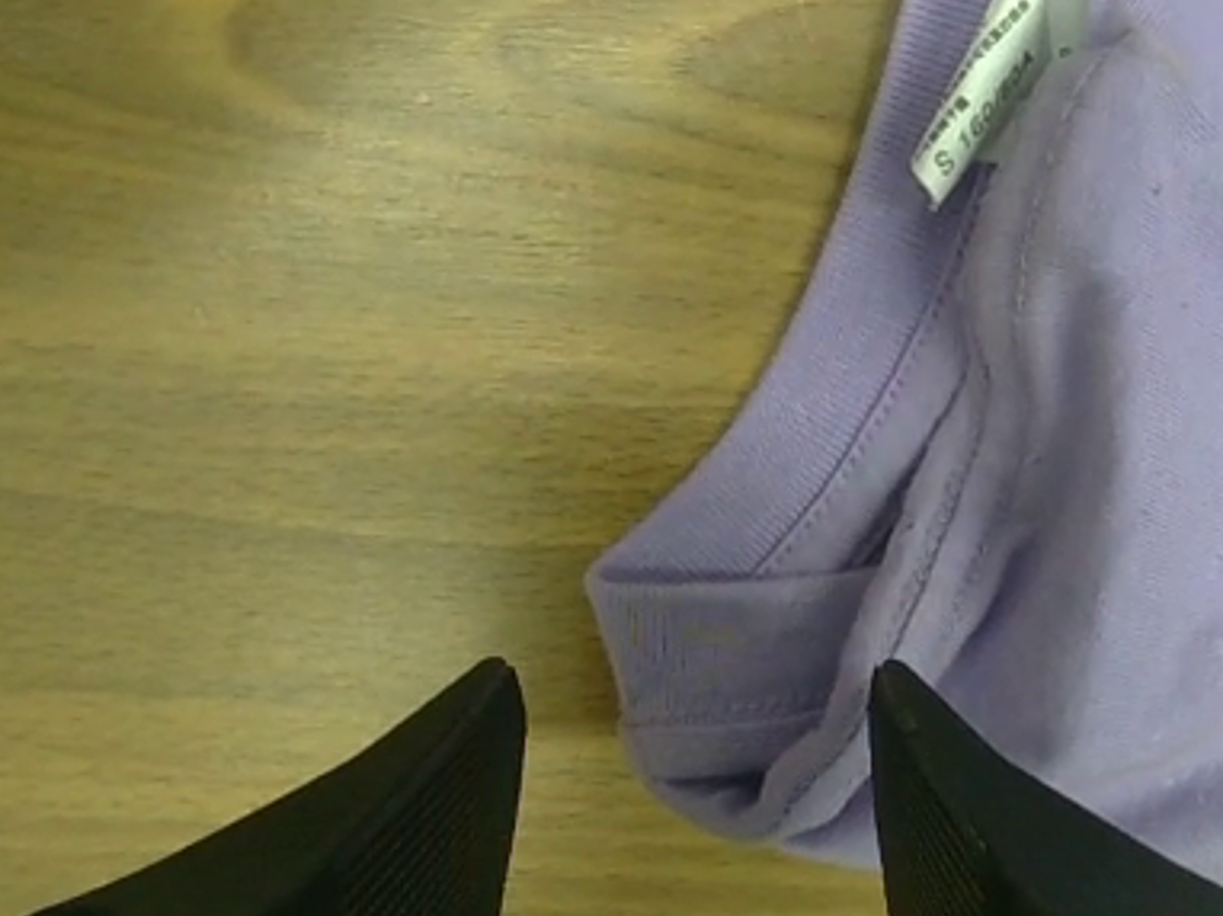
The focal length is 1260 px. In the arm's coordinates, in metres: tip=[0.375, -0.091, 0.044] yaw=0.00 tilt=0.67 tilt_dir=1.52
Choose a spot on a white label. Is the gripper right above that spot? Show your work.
White label: pixel (1035, 24)
Going straight down, the gripper lands at: (688, 640)
Offset right in the image ≈ 0.043 m
Offset up in the image ≈ 0.078 m
Image right, in the arm's axes = (cos(yaw), sin(yaw)) = (cos(0.00), sin(0.00)) = (1.000, 0.000)
Image up, in the arm's axes = (-sin(yaw), cos(yaw)) = (0.000, 1.000)
Move = offset right * image right + offset up * image up = 0.043 * (1.000, 0.000) + 0.078 * (0.000, 1.000) = (0.043, 0.078) m
Goal = tip + move = (0.375, -0.091) + (0.043, 0.078) = (0.418, -0.013) m
Distance to move = sqrt(0.043^2 + 0.078^2) = 0.089 m
Lined up (within 0.02 m)? 0.089 >= 0.02, so no
